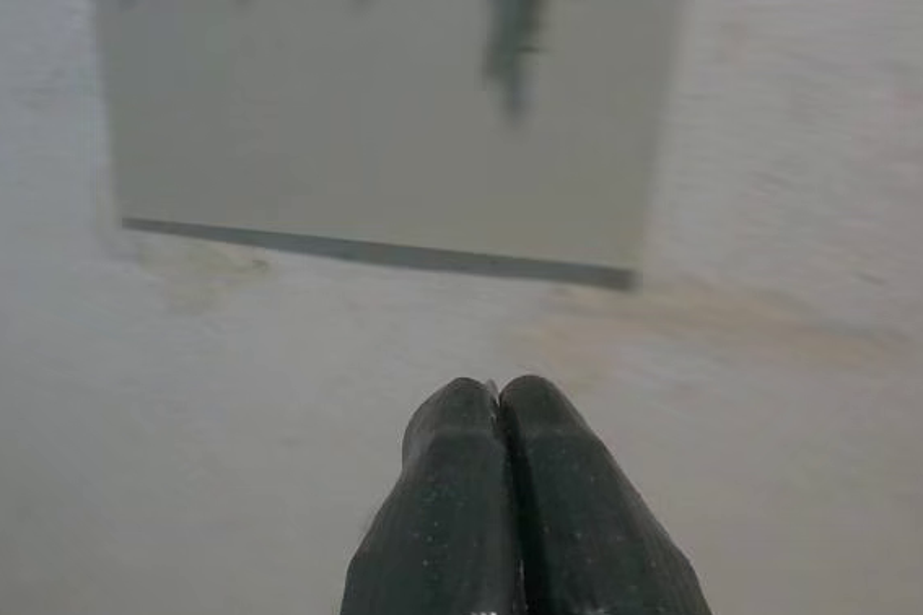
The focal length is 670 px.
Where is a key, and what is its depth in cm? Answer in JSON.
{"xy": [513, 44], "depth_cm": 30.1}
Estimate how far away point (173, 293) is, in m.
0.403
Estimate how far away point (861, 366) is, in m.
0.316
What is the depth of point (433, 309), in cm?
36.0
